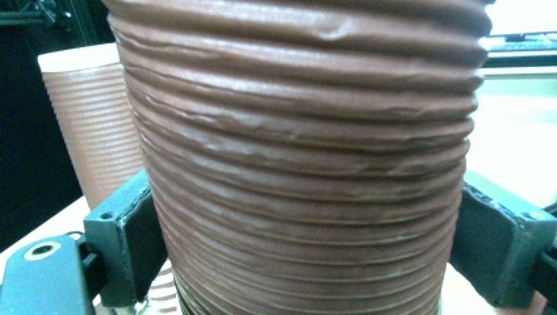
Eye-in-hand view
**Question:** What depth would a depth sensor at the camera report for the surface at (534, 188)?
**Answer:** 142.6cm

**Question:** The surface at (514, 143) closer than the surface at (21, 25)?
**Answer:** no

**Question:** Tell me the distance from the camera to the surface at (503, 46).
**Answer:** 146.9cm

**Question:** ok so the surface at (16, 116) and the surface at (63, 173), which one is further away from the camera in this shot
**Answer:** the surface at (63, 173)

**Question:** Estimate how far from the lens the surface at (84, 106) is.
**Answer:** 16.6cm

